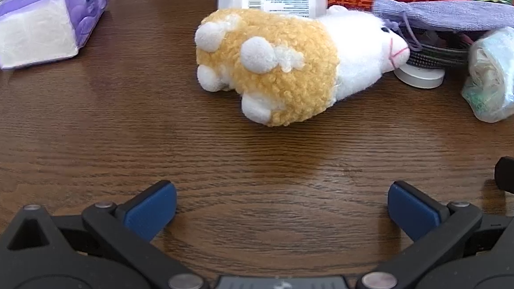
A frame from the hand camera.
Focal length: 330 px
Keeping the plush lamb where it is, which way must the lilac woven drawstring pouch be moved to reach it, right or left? left
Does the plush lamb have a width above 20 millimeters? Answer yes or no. Yes
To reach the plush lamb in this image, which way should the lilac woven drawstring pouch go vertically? down
